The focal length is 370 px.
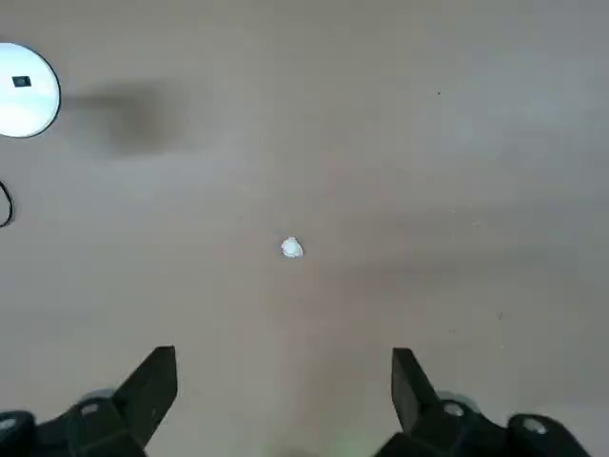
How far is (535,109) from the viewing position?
1.942 feet

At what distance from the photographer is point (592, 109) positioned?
0.593 metres

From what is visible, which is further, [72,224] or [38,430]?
[72,224]

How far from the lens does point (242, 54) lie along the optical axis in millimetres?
574

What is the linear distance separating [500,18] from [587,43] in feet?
0.478

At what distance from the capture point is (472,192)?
611 mm

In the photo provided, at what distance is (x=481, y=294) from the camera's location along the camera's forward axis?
637 mm

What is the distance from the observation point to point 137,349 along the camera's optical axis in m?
0.642

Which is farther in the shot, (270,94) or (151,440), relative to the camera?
(151,440)

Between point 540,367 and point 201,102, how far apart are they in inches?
29.23

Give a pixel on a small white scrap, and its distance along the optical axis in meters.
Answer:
(292,248), 0.616 meters

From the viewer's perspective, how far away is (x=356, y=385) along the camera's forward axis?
0.657 m

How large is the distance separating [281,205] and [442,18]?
385 millimetres

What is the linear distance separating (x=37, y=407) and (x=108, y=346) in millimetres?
178

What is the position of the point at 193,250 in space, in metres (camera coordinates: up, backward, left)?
(-0.029, -0.618, 0.188)

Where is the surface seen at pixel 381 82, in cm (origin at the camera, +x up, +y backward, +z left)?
(24.0, -58.2, -11.8)

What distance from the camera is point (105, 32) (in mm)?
566
